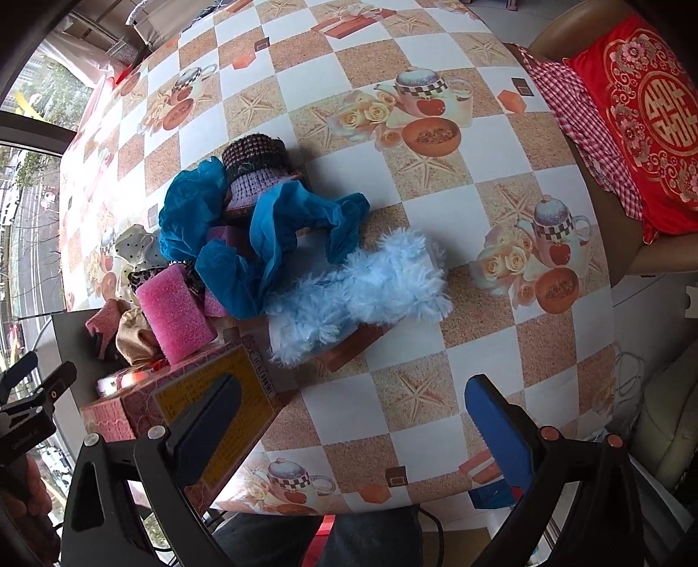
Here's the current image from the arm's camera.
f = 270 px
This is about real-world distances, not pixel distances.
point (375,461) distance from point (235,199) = 25.8 cm
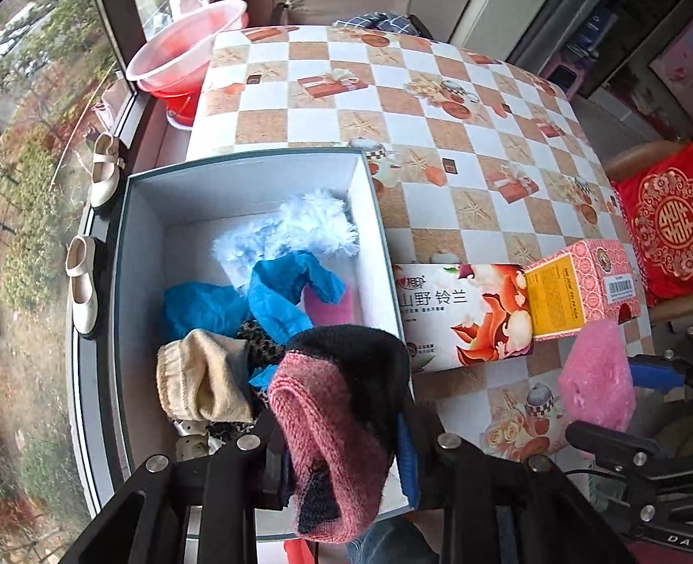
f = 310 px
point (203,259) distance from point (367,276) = 16.6 cm
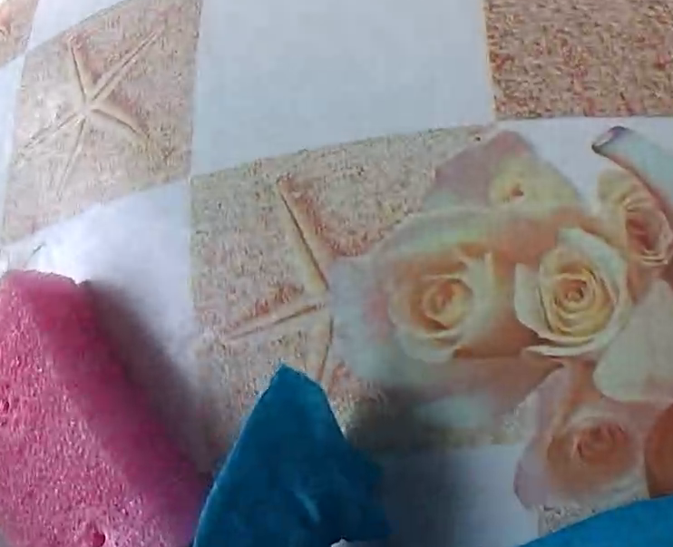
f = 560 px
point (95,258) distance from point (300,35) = 6.8 cm
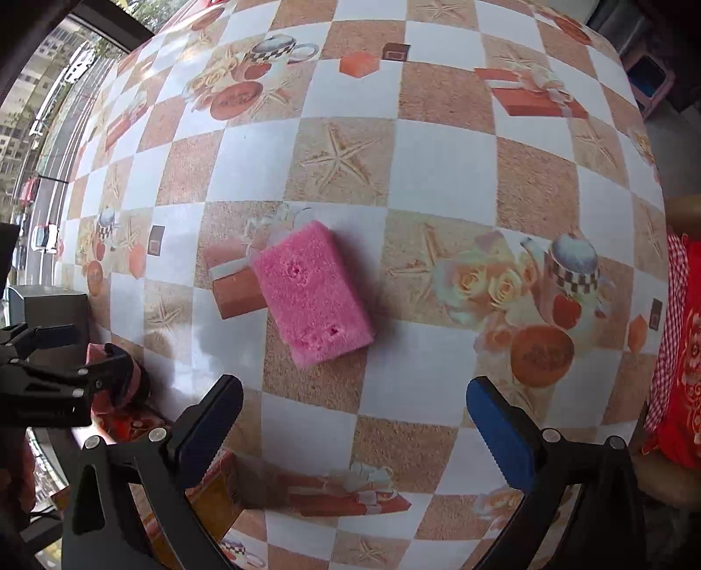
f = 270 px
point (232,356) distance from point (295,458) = 8.7 cm
